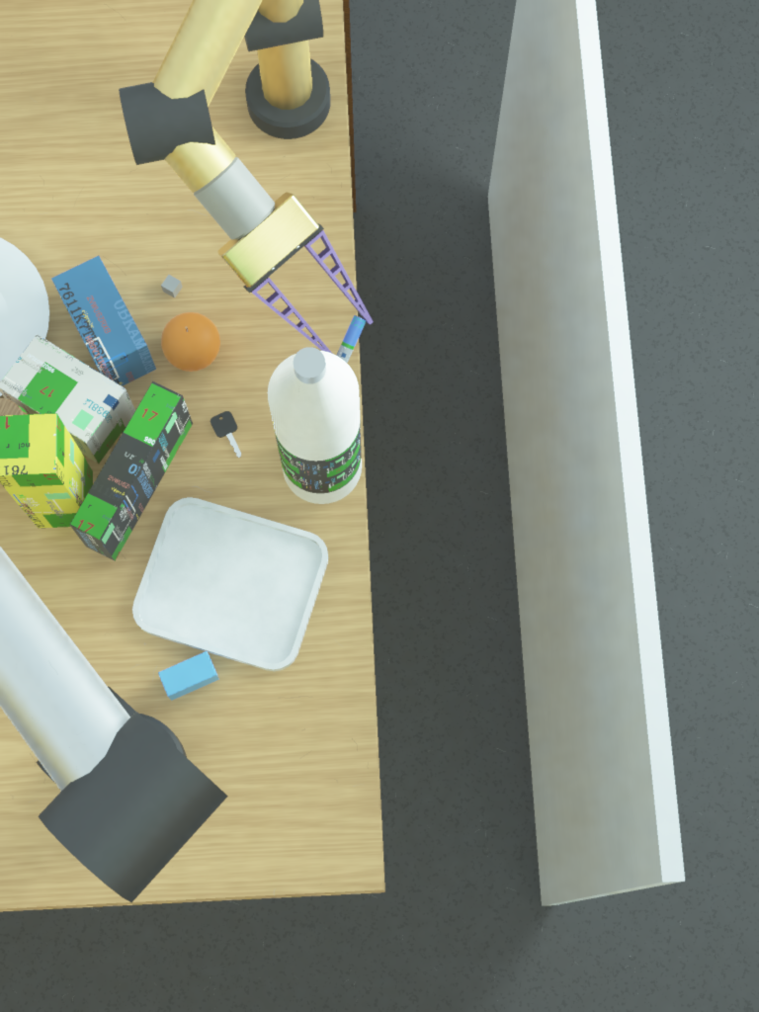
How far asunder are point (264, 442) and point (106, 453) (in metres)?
0.176

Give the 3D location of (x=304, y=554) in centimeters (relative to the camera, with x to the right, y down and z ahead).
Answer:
(-8.2, 5.3, 162.8)

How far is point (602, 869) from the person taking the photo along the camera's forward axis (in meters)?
1.668

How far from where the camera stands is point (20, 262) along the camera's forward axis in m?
1.714

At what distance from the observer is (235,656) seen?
5.207ft

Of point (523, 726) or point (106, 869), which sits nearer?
point (106, 869)

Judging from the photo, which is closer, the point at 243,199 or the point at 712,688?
the point at 243,199

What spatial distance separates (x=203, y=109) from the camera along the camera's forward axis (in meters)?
1.461

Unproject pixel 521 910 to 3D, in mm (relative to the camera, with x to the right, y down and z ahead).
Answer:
(219, 626, 2303)

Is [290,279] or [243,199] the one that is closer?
[243,199]

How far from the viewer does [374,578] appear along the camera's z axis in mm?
2450

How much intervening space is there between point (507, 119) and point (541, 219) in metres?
0.403

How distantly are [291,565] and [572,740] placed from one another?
473mm

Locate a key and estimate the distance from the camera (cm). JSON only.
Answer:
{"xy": [225, 428], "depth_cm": 166.8}

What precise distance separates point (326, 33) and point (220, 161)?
0.407 metres

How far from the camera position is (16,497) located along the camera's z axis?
5.002ft

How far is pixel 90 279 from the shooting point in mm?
1643

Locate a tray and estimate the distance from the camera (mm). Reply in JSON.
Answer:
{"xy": [230, 584], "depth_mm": 1618}

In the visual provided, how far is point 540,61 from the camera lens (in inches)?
73.78
